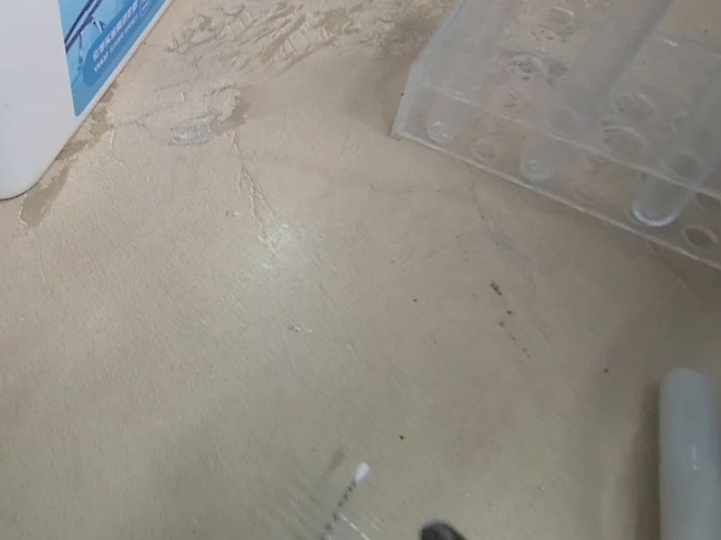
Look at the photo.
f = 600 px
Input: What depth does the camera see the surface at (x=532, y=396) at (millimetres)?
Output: 238 millimetres.
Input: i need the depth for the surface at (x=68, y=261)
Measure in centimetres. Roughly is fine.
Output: 22 centimetres.
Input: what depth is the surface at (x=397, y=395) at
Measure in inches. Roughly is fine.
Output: 9 inches.
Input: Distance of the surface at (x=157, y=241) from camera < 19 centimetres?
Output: No.
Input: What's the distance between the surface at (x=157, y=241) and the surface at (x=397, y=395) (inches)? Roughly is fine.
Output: 4 inches.
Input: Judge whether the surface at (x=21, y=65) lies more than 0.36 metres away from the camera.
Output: No.
